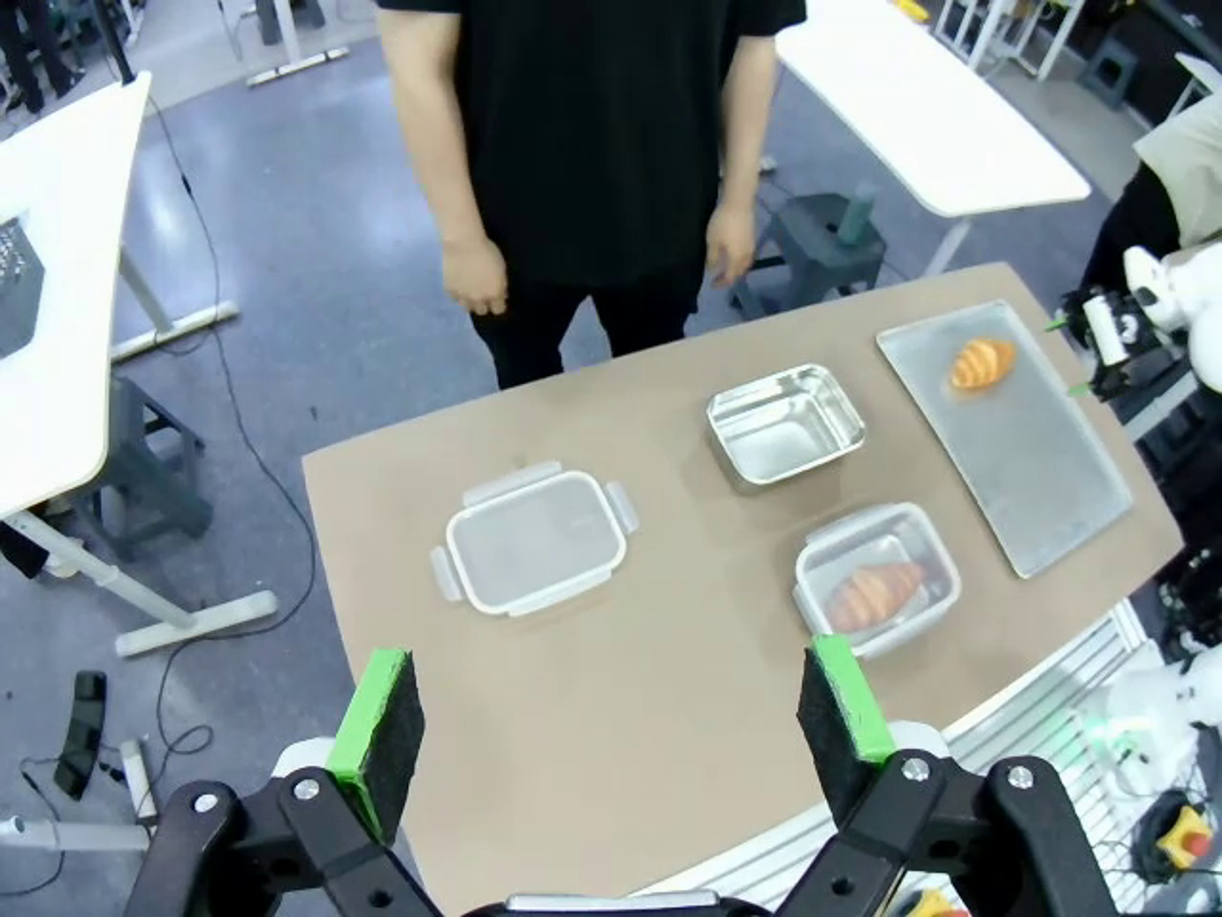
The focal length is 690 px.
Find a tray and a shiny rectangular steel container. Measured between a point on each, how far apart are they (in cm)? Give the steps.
Tray: at (1041, 476), depth ≈ 87.9 cm
Shiny rectangular steel container: at (783, 425), depth ≈ 88.2 cm
Gap in the image plane ≈ 41.0 cm
Depth gap = 88.2 - 87.9 = 0.3 cm
Total distance = √(gap in the image plane² + depth gap²) = √(41.0² + 0.3²) = 41.0 cm
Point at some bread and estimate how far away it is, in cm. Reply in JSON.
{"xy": [871, 597], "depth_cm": 73.9}
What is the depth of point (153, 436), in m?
1.740
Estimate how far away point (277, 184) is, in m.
2.256
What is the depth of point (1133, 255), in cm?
62.6
